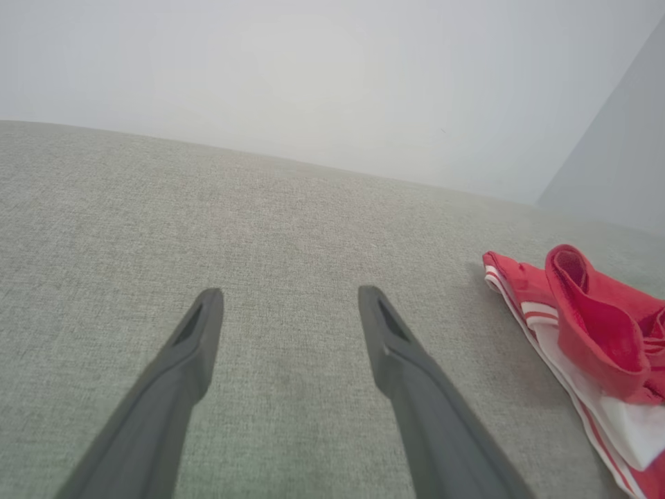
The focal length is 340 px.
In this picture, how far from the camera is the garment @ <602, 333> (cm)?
Approximately 19.5 cm.
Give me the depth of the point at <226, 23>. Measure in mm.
Approximately 454 mm.
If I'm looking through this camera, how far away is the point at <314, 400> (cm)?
Approximately 16.2 cm.
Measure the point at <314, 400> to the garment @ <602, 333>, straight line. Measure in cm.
Approximately 15.9 cm.
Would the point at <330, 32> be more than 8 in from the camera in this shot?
Yes.
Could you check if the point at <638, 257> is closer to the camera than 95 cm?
Yes.
